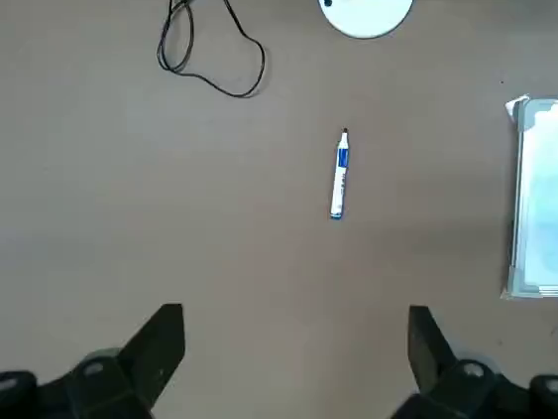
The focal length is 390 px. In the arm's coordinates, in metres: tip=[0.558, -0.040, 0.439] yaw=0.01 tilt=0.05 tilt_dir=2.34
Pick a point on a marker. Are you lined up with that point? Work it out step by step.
Marker: pixel (342, 148)
Going straight down, the gripper lands at: (327, 192)
Gap right in the image ≈ 0.023 m
Gap up in the image ≈ 0.067 m
Image right, in the arm's axes = (cos(yaw), sin(yaw)) = (cos(0.01), sin(0.01)) = (1.000, 0.010)
Image up, in the arm's axes = (-sin(yaw), cos(yaw)) = (-0.010, 1.000)
Move = gap right × image right + gap up × image up = 0.023 × (1.000, 0.010) + 0.067 × (-0.010, 1.000) = (0.022, 0.067) m
Goal = tip + move = (0.558, -0.040) + (0.022, 0.067) = (0.580, 0.027) m
Length of the move = √(0.022² + 0.067²) = 0.071 m
Lined up (within 0.02 m)? 0.071 ≥ 0.02, so no
